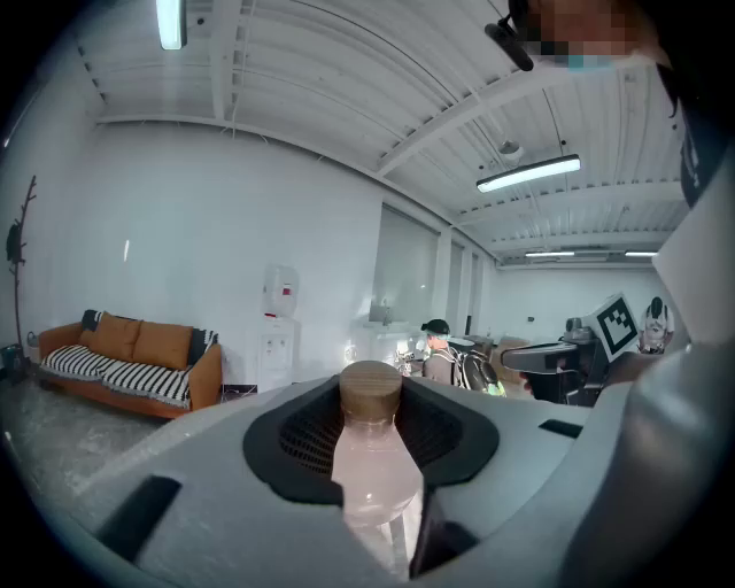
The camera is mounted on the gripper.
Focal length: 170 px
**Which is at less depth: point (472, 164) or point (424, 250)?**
point (472, 164)

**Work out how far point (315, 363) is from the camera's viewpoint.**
1.81 metres

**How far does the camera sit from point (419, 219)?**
2.85 metres

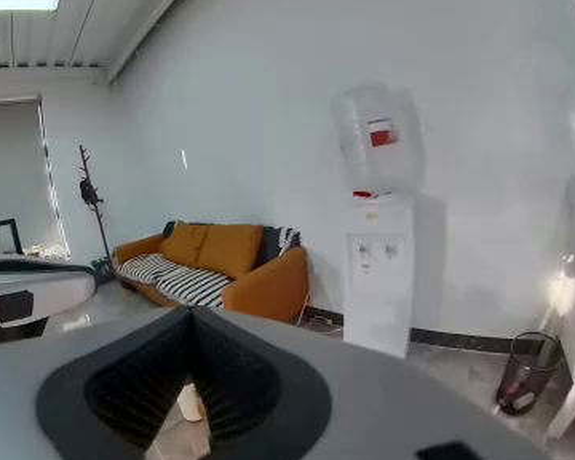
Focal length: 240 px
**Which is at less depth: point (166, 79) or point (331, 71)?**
point (331, 71)

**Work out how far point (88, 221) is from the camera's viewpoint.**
2.19 metres

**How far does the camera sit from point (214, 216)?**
1.94 metres

